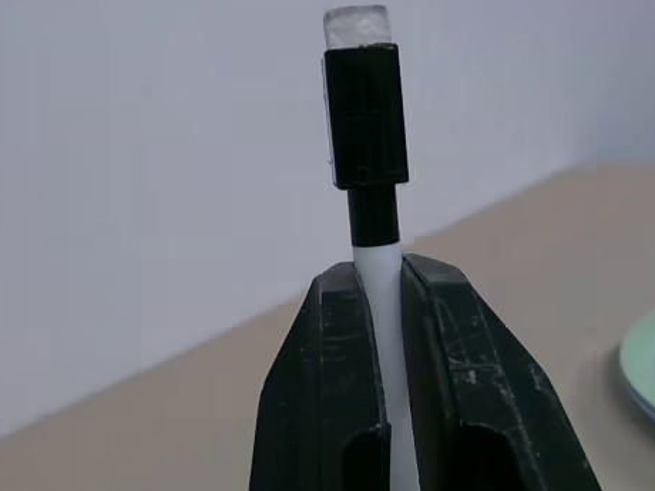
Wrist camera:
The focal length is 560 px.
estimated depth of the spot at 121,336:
60.3 cm
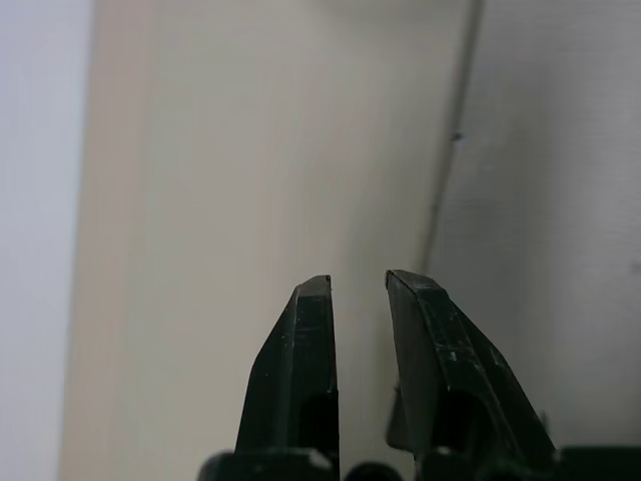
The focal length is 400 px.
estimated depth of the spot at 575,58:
10.3 cm
